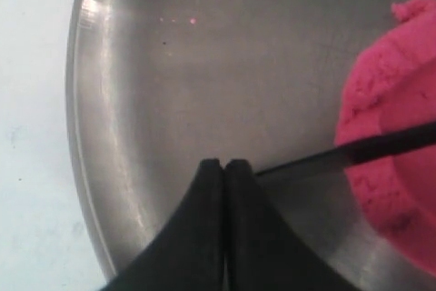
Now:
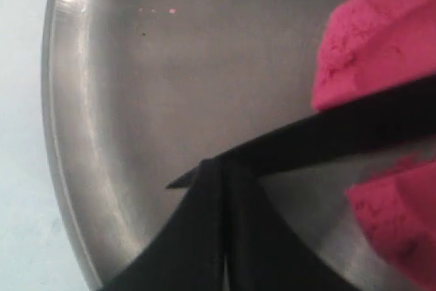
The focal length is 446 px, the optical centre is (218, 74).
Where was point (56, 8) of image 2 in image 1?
[81, 17]
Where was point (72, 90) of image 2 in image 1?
[95, 97]
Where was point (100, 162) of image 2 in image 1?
[122, 167]
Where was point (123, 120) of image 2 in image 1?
[144, 127]
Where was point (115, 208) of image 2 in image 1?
[136, 212]
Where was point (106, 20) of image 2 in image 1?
[128, 29]
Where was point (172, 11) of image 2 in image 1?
[192, 21]
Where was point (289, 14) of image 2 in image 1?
[307, 26]
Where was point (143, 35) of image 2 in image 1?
[164, 44]
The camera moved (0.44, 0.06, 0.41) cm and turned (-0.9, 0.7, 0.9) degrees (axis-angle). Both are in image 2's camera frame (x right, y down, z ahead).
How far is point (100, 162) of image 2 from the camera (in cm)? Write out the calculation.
Match in image 1: (122, 167)
Lens distortion: small
With the camera's turn undone = (122, 167) rotated by (0.9, -0.7, -0.9) degrees = (118, 161)
Disparity in x = 118 - 100 = 18 px
Pixels from centre = 118 - 218 = -100 px
Depth = (focal length * move right - pixels from centre * move ahead) / disparity = (446 * 0.44 - (-100) * 0.41) / 18 = (196.24 - (-41)) / 18 = 237.24 / 18 = 13.2 cm
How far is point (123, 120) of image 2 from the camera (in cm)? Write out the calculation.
Match in image 1: (144, 127)
Lens distortion: small
With the camera's turn undone = (144, 127) rotated by (0.9, -0.7, -0.9) degrees = (139, 121)
Disparity in x = 139 - 123 = 16 px
Pixels from centre = 139 - 218 = -79 px
Depth = (focal length * move right - pixels from centre * move ahead) / disparity = (446 * 0.44 - (-79) * 0.41) / 16 = (196.24 - (-32.39)) / 16 = 228.63 / 16 = 14.3 cm
